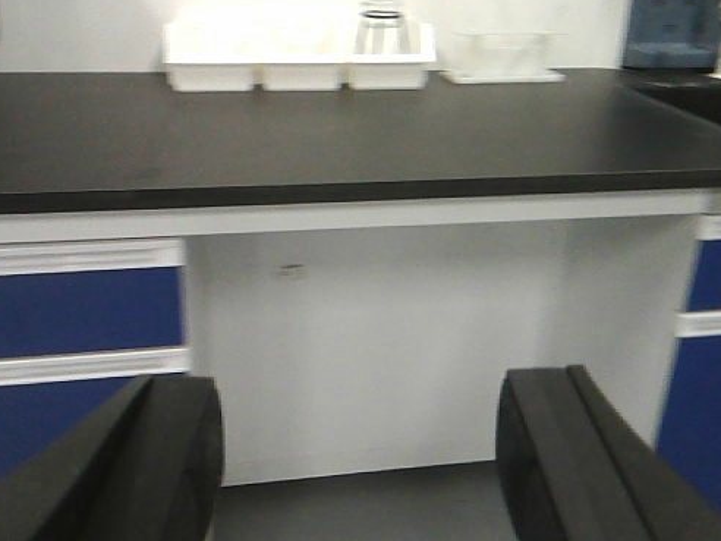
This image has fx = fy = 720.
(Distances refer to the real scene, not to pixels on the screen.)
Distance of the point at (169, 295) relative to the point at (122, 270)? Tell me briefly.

About 60 millimetres apart.

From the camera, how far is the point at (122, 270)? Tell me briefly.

It's 840 millimetres away.

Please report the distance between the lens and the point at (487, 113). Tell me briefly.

Estimated at 1129 millimetres.

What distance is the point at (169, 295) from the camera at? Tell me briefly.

About 861 millimetres.

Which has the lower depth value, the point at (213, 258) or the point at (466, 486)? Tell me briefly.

It looks like the point at (213, 258) is nearer.

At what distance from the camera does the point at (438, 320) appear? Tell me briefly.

1349 millimetres.

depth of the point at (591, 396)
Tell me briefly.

I'd say 108 millimetres.

